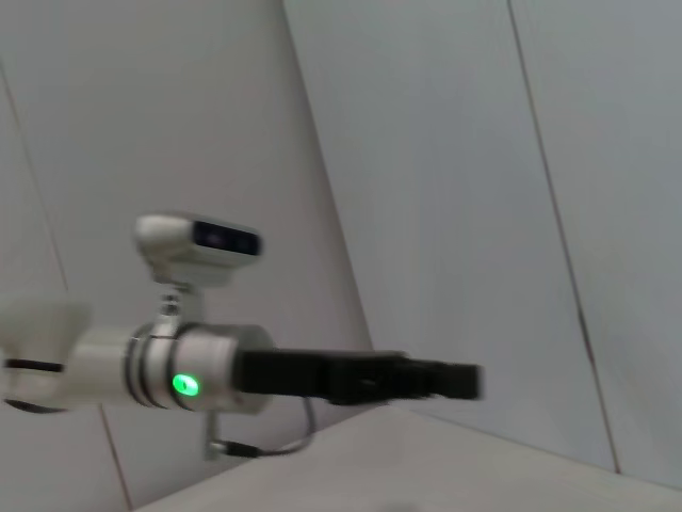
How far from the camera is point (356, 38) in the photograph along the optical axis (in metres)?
0.75

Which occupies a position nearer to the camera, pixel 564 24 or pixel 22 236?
pixel 564 24

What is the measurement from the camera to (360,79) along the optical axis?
2.511ft

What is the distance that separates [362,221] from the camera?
848mm

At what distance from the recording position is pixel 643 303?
20.78 inches

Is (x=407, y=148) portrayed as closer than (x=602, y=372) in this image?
No

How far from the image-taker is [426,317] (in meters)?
0.79

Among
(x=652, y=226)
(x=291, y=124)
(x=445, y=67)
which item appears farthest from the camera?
(x=291, y=124)

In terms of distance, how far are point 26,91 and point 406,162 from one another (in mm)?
439

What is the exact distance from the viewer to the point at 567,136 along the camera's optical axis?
0.54 meters

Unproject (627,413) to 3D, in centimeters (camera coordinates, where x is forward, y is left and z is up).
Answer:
(57.4, -24.6, -13.7)

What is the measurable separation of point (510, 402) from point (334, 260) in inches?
12.59

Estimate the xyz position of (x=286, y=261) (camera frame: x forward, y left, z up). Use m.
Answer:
(0.878, 0.085, -0.005)

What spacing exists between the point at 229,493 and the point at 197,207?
35.2 centimetres

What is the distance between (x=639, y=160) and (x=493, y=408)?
13.65 inches

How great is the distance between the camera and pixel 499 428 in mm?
733

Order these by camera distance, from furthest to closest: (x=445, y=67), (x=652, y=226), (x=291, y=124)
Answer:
1. (x=291, y=124)
2. (x=445, y=67)
3. (x=652, y=226)

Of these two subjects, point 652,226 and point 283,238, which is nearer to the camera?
point 652,226

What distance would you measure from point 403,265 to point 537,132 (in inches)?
10.83

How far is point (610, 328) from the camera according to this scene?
1.845 ft

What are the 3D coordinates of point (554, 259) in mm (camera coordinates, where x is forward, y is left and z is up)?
(594, -189, -2)

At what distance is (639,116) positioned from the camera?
486mm

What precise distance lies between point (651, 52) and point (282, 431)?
2.101 ft
